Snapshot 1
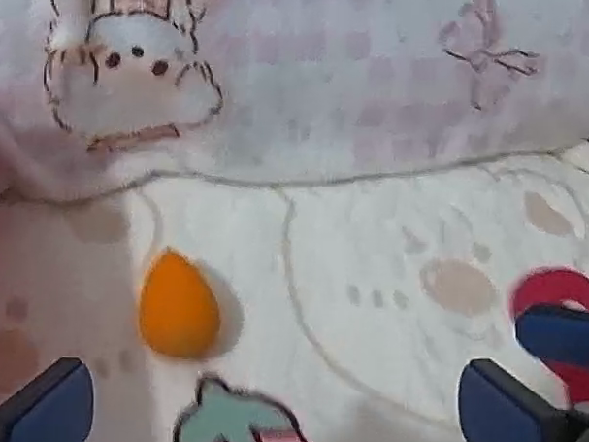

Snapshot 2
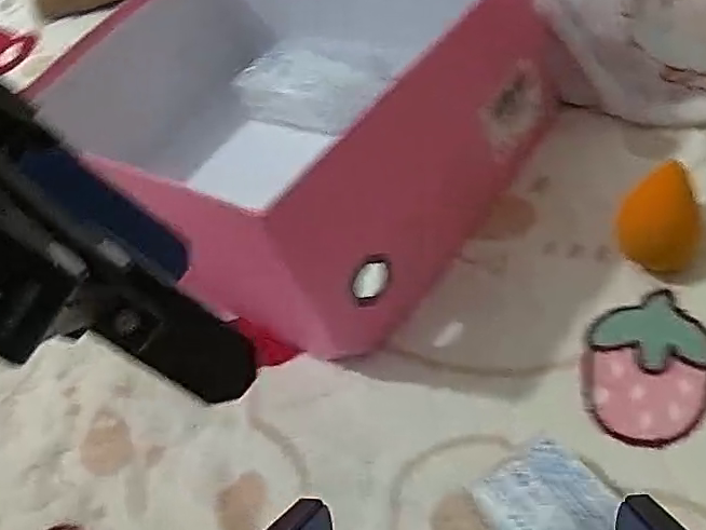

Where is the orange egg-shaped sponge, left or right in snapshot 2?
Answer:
right
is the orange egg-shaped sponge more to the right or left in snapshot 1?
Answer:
left
